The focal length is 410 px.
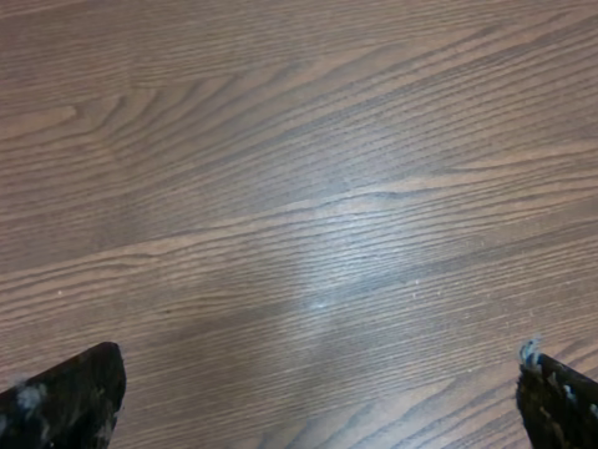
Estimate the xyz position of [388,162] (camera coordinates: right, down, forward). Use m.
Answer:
(0.075, -0.051, 0.334)

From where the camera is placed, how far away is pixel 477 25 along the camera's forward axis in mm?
355

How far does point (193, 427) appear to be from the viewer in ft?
0.992

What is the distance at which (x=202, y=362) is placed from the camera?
1.015 ft

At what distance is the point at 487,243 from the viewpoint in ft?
1.064

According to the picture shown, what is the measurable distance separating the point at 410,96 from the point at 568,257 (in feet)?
0.626

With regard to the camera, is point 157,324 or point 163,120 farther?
point 163,120

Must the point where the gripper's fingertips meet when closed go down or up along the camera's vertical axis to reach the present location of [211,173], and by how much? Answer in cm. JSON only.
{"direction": "up", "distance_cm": 7.4}

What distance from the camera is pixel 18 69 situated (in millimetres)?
344

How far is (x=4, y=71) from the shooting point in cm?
34.4

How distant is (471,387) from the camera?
1.007 ft

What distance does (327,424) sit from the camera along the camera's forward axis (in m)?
0.303

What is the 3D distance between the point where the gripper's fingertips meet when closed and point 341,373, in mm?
230

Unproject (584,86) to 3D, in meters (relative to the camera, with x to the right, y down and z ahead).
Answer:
(0.259, -0.125, 0.347)

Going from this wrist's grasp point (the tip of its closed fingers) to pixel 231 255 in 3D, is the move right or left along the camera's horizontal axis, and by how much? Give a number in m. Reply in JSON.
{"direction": "left", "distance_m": 0.058}

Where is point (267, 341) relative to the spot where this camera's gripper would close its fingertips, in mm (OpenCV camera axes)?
(-30, 55, 217)

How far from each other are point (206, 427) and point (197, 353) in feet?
0.175

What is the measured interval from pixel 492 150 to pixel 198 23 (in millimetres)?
275

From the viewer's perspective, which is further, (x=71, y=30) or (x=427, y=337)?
(x=71, y=30)

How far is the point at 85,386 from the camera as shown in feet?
0.271

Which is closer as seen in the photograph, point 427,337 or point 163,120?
point 427,337

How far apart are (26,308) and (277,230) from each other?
19.5 centimetres

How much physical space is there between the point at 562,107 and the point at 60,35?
0.436m

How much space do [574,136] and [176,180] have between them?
344mm

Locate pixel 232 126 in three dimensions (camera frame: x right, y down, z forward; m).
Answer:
(-0.054, -0.080, 0.338)
